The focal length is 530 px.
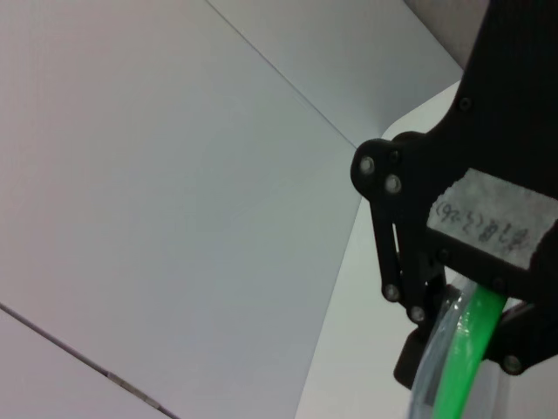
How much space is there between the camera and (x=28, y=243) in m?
0.405

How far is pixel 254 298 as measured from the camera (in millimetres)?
518

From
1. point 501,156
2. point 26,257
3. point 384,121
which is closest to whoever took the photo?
point 501,156

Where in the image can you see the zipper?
(462, 350)

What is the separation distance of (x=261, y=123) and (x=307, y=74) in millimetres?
105

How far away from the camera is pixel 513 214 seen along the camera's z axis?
106 millimetres

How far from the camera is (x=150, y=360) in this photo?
44.0 cm

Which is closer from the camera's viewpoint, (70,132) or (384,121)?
(70,132)

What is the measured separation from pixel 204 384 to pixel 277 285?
0.125m

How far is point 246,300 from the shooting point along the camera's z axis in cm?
51.2

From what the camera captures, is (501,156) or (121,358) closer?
(501,156)

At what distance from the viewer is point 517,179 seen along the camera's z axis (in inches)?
4.09

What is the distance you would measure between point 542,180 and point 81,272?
384mm

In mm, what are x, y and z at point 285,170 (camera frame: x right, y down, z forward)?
(14, -45, 586)

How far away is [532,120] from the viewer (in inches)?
3.88

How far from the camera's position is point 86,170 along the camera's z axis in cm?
44.7

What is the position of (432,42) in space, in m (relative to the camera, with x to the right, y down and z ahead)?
(0.223, -0.238, 0.752)

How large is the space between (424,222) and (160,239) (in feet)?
1.239
